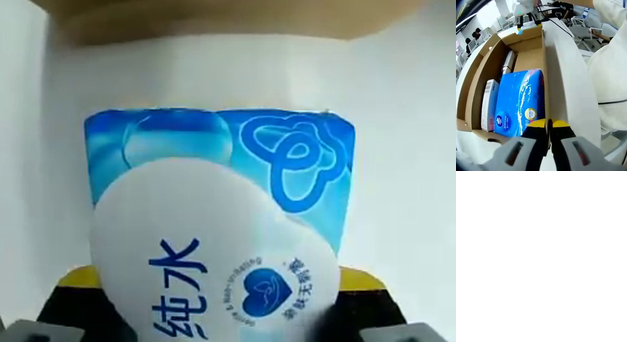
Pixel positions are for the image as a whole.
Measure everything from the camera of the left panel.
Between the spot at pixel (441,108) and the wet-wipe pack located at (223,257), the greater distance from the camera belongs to the spot at pixel (441,108).
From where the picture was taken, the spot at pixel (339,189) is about 80 millimetres away.
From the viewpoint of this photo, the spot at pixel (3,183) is 136 millimetres away.
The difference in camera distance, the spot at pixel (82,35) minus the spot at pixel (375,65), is -32 millimetres.
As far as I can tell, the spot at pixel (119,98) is 133 millimetres from the camera.
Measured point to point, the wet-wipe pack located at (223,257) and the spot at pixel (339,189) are 42 millimetres apart.
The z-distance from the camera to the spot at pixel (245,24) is 120 millimetres.
